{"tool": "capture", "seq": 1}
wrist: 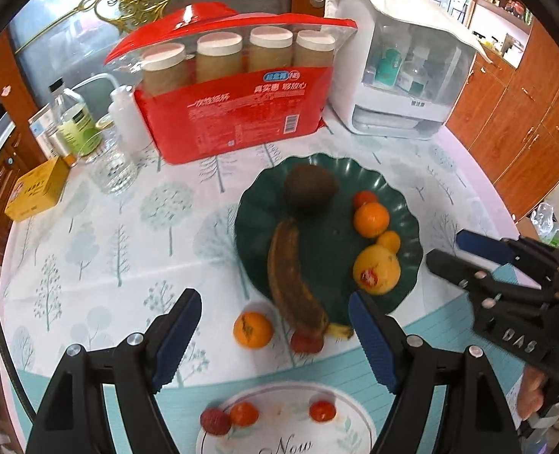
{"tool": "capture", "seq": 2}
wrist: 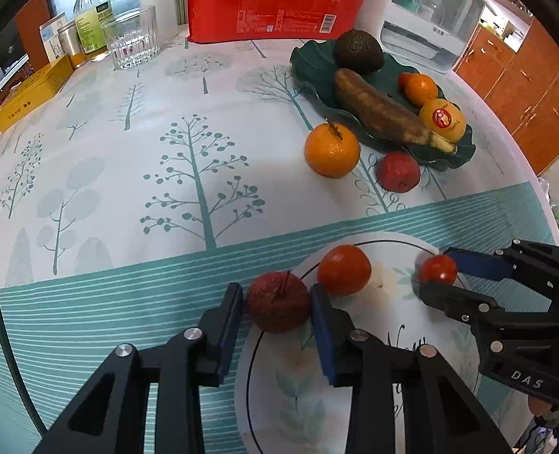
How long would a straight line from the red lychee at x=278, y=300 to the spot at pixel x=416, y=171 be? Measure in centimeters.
approximately 13.9 centimetres
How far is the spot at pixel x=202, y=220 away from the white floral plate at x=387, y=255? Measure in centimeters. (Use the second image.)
approximately 12.7 centimetres
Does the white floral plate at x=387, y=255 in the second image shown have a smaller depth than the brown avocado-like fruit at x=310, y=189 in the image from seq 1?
yes
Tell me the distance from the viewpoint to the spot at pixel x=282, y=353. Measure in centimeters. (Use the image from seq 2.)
approximately 11.7 centimetres
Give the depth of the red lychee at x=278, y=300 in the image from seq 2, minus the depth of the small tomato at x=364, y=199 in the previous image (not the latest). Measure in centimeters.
-19.4 centimetres
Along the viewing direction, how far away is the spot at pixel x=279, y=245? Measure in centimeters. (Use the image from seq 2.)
approximately 14.4 centimetres
